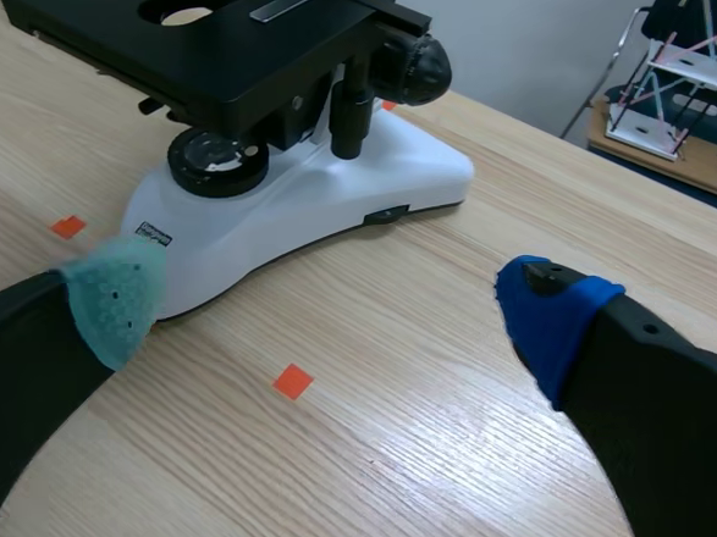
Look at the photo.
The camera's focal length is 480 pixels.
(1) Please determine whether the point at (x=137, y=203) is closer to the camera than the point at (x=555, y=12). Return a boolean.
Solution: true
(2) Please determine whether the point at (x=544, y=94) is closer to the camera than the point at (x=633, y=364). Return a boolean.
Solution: false
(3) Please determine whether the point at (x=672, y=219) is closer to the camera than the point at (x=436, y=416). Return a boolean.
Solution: false
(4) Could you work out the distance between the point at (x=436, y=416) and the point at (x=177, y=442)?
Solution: 15.9cm
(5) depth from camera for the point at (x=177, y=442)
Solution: 28.1cm
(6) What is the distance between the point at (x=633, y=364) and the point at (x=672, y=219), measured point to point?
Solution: 46.9cm
